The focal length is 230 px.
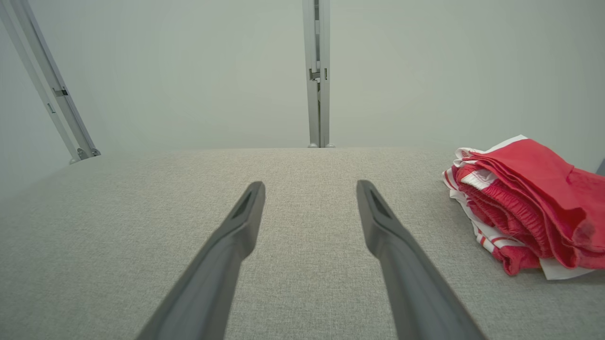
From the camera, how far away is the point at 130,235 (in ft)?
0.981

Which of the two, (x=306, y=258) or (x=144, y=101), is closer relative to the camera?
(x=306, y=258)

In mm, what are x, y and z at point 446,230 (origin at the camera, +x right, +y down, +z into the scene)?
(172, 73, 277)

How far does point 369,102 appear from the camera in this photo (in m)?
0.784

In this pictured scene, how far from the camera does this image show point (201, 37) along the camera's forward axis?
29.79 inches

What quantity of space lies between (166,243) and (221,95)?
678 mm

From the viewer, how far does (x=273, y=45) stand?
2.438ft

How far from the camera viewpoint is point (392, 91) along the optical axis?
2.482ft

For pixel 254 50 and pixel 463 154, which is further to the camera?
pixel 254 50

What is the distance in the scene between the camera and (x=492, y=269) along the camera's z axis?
0.231 m

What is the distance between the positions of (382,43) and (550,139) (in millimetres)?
648

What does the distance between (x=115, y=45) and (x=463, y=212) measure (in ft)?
3.706

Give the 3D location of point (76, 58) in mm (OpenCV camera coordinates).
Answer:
(-863, -425, 842)

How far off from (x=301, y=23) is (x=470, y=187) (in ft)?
2.199

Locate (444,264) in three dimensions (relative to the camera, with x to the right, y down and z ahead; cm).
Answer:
(14.7, 9.8, 23.9)

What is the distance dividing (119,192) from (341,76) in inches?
26.31

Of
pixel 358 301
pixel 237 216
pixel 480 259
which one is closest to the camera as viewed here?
pixel 237 216

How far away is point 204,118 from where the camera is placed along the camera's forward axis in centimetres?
89.3

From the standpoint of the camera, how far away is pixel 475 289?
21.6 centimetres

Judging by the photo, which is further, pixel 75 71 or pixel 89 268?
pixel 75 71

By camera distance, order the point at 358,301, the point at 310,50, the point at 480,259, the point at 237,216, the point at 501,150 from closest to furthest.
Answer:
the point at 237,216, the point at 358,301, the point at 480,259, the point at 501,150, the point at 310,50

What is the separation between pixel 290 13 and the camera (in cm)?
69.5

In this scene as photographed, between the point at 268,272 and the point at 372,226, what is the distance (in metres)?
0.191
